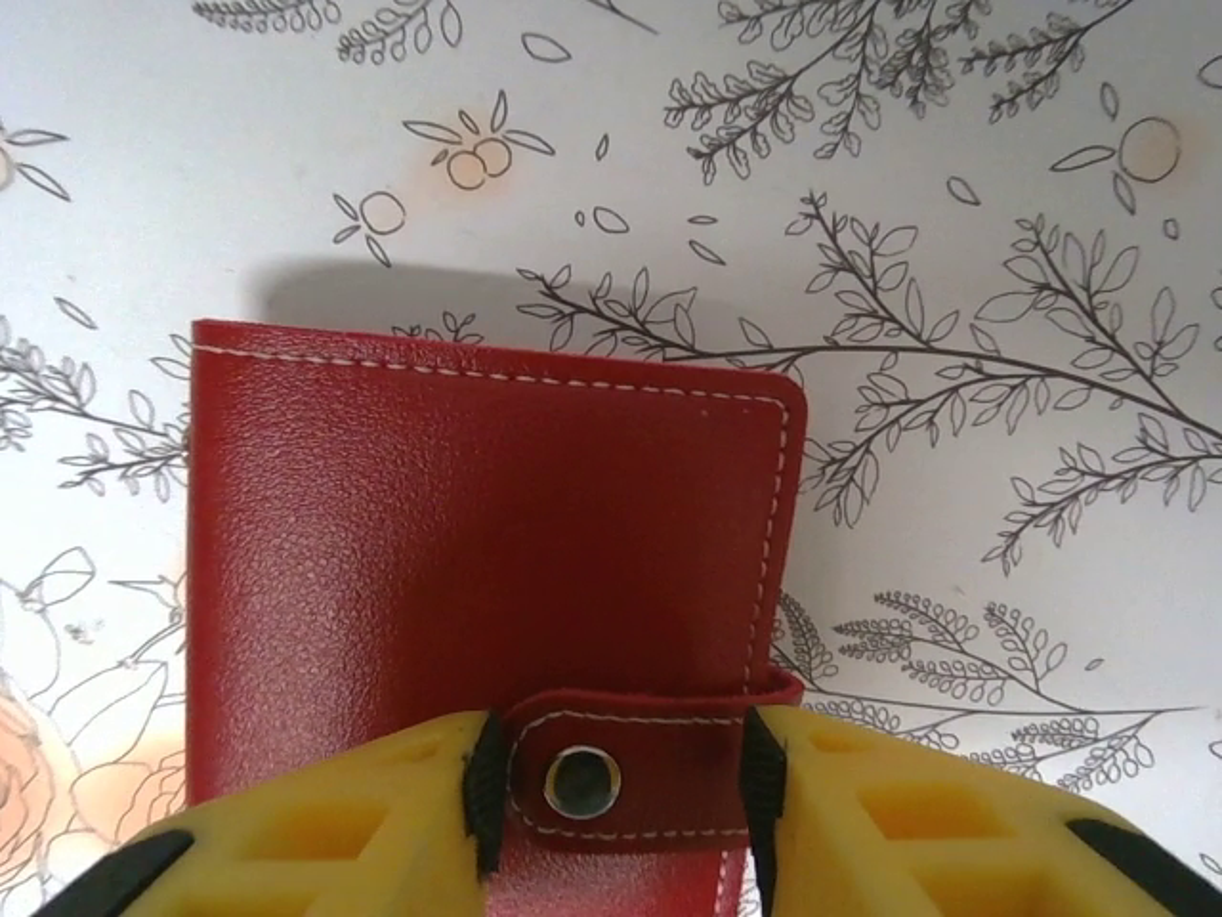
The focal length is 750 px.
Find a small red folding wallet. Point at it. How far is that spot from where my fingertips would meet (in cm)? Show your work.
Where the fingertips would meet: at (626, 742), depth ≈ 9.3 cm
Small red folding wallet: at (541, 539), depth ≈ 9.4 cm
Ahead = object depth - fingertip depth = 9.4 - 9.3 = 0.1 cm
Right of the fingertips ≈ -1.1 cm
Down from the fingertips ≈ -2.5 cm
Straight-line distance = √(ahead² + right² + down²) = √(0.1² + (-1.1)² + (-2.5)²) = 2.7 cm
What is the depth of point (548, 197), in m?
0.101
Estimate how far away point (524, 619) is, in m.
0.095
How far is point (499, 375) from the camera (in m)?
0.091
